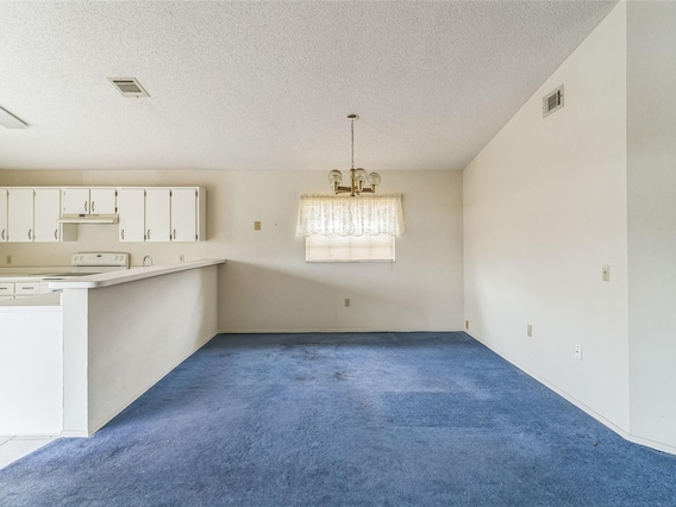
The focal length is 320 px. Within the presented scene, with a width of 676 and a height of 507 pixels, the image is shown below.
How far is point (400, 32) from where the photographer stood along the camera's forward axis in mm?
2298

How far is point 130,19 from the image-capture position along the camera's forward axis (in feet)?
7.20

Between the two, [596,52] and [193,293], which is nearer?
[596,52]

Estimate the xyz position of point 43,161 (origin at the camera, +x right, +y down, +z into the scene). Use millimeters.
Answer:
(-4039, -1265, 4457)

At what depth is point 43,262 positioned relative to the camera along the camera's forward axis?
4.76 m

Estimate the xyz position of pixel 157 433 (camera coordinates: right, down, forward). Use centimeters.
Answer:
(-121, 122, 218)

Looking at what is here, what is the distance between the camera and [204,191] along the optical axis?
473 cm

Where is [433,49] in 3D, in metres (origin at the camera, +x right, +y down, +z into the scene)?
(0.74, -1.56, 2.45)

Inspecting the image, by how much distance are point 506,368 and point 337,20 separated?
3.48 m

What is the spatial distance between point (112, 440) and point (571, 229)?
3.66 meters

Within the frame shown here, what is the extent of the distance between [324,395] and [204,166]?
143 inches

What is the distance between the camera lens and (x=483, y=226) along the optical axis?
4.18 m

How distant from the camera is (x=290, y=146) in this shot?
4.08 m

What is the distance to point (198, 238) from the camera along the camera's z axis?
4.56m

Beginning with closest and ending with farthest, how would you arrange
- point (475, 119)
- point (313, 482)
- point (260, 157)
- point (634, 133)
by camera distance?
1. point (313, 482)
2. point (634, 133)
3. point (475, 119)
4. point (260, 157)

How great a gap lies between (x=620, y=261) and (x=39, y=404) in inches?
156

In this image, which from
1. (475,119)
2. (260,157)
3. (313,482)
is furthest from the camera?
(260,157)

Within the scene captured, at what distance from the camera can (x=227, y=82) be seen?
9.33 feet

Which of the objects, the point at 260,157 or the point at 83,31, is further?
the point at 260,157

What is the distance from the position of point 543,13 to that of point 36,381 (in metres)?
4.21

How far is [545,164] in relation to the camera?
288 cm

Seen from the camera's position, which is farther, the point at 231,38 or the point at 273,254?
the point at 273,254

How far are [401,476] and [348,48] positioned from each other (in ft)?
9.44
